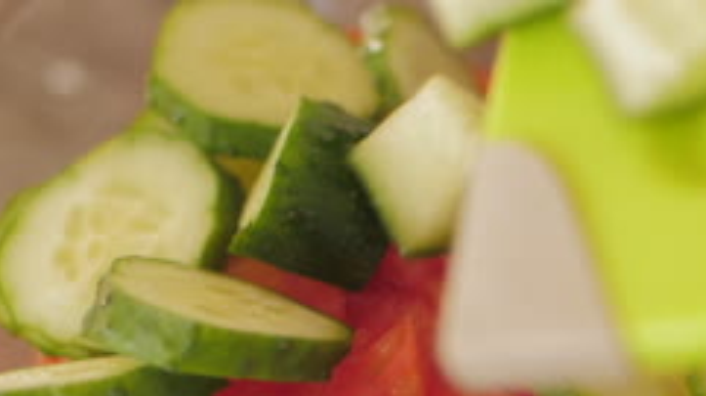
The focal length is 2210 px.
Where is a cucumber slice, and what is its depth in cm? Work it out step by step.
Pixel: (212, 324)
Edge pixels: (98, 303), (347, 350)
Span in pixels = √((347 − 98)² + (350 − 303)²) = 253 px
Actual span ≈ 4.1 cm
Depth = focal length × actual span ÷ span in pixels = 2210 × 4.1 ÷ 253 = 35.8 cm
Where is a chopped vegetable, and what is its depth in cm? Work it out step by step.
Pixel: (314, 203)
Edge pixels: (309, 101), (317, 277)
Span in pixels = √((317 − 309)² + (277 − 101)²) = 176 px
Actual span ≈ 3.0 cm
Depth = focal length × actual span ÷ span in pixels = 2210 × 3.0 ÷ 176 = 37.7 cm
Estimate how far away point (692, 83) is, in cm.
32.2
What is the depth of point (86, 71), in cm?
47.6
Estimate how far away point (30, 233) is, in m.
0.397
